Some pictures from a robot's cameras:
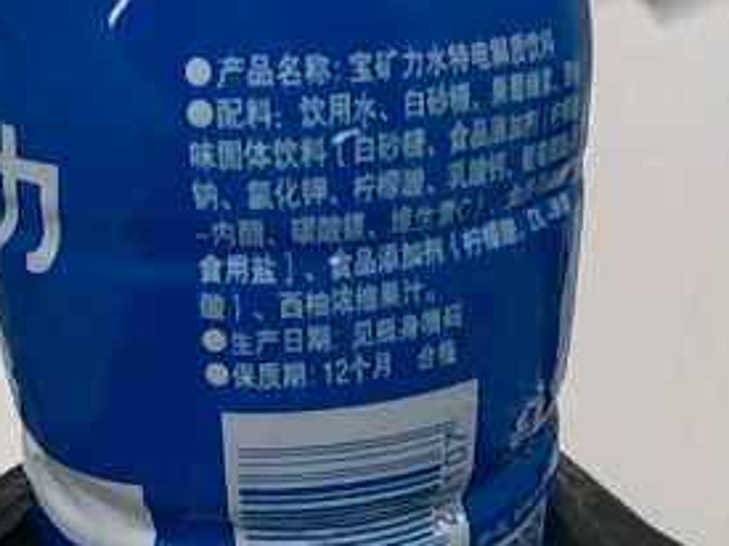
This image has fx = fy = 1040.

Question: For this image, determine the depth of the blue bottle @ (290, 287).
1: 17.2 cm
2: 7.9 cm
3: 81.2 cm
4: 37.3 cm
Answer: 2

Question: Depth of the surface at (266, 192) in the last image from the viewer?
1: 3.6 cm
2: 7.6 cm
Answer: 2

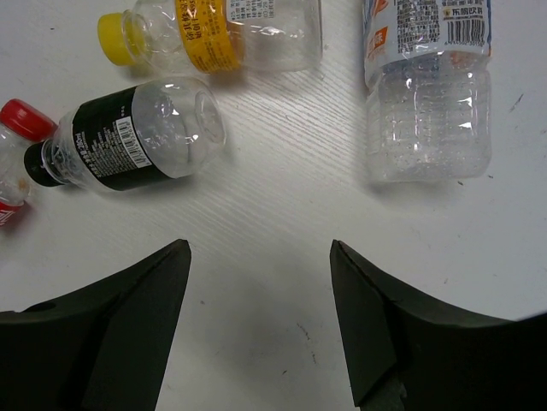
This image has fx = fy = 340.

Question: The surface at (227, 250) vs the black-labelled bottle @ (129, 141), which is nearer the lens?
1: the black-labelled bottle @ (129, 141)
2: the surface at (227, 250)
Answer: 1

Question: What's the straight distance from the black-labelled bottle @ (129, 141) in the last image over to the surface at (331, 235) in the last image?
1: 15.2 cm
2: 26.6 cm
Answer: 1

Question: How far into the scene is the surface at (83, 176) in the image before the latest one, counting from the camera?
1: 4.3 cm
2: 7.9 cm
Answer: 2

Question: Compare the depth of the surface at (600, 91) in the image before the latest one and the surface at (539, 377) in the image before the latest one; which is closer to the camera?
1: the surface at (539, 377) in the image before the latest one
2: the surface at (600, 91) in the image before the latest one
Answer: 1

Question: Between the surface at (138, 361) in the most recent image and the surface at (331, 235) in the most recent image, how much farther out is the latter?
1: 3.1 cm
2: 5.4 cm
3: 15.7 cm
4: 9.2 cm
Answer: 3

